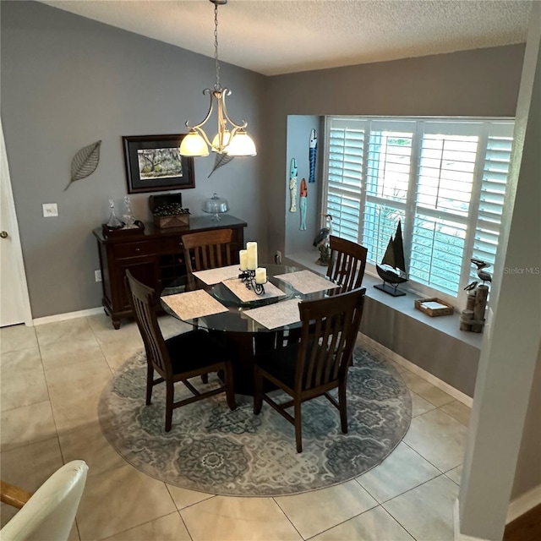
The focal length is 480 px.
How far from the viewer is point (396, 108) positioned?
349cm

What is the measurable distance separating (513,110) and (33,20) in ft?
11.9

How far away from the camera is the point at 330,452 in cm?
281

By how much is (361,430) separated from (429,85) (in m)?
2.31

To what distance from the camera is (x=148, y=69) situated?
14.2 feet

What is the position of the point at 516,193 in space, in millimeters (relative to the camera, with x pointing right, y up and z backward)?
(913, 285, -1775)

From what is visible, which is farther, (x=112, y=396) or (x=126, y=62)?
(x=126, y=62)

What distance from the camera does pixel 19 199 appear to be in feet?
13.5

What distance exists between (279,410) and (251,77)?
338 cm

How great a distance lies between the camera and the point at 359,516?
238cm

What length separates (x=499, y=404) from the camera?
2025mm

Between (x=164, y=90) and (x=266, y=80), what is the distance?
108 cm

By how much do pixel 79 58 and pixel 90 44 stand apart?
16 cm

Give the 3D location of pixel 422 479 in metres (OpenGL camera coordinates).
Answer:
(0.83, -1.15, -2.62)

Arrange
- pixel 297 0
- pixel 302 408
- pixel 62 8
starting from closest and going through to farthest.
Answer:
1. pixel 297 0
2. pixel 302 408
3. pixel 62 8

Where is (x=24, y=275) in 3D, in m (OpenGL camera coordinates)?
(-2.22, -0.05, -4.32)

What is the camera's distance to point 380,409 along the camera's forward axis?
3.21m

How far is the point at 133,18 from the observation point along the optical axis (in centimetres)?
371

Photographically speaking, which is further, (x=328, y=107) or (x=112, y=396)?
(x=328, y=107)

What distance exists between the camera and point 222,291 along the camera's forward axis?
10.6ft

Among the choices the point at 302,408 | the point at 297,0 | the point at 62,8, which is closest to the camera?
the point at 297,0

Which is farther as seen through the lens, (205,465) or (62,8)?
(62,8)

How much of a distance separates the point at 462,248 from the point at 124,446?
8.89 ft
